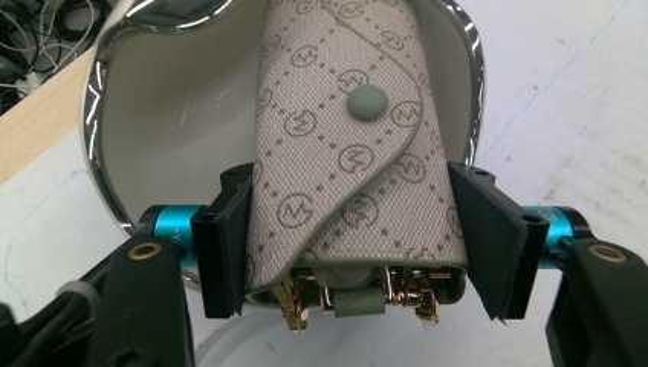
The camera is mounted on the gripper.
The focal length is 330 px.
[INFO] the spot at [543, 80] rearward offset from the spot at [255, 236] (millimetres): 116
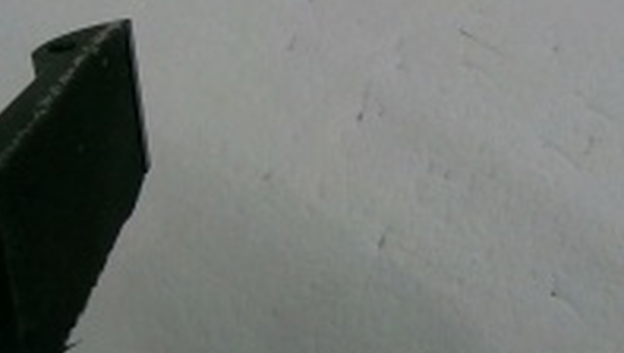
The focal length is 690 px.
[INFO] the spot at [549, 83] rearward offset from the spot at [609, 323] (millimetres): 35
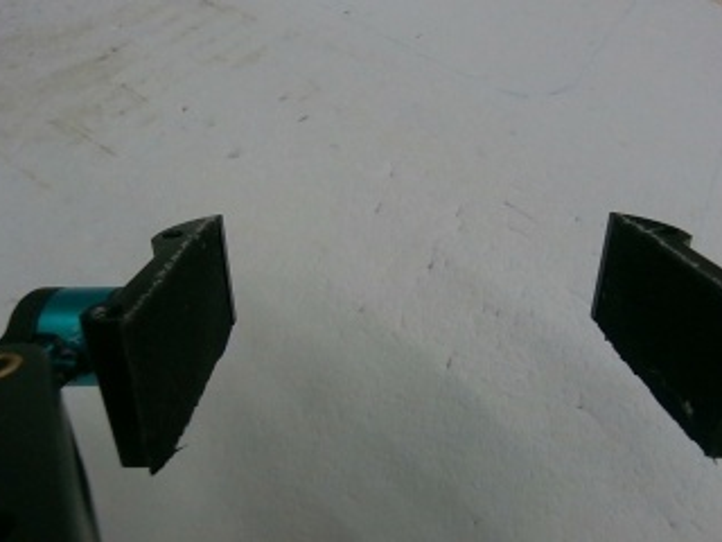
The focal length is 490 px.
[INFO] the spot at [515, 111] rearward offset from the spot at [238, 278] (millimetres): 66
